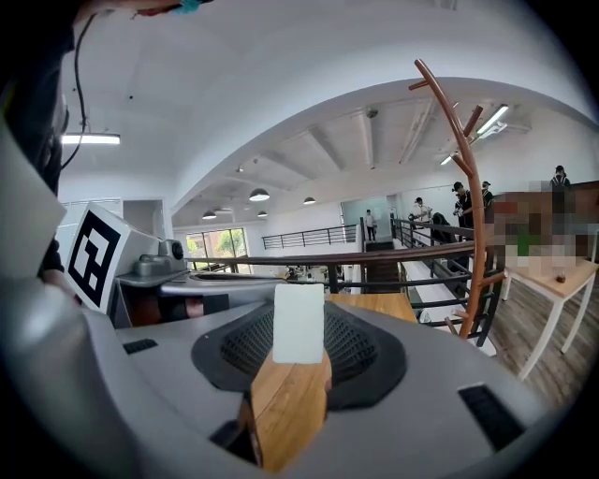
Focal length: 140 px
Tell me the distance between the camera and pixel (199, 242).

roughly 5.55 m

Tell me the distance between the camera and pixel (379, 182).

roughly 5.38 m

Tell me the distance between the camera and pixel (378, 166).

roughly 5.19 m

Tell me the distance between the camera and pixel (311, 239).

roughly 6.76 m

Tell me the distance between the camera and pixel (247, 126).

roughly 1.15 m

Tell me the distance between the camera and pixel (247, 226).

roughly 6.83 m

Distance of pixel (181, 200) from the lens?

roughly 2.14 m

How long would a straight line from pixel (247, 126) to pixel (311, 239) be?

roughly 5.85 m

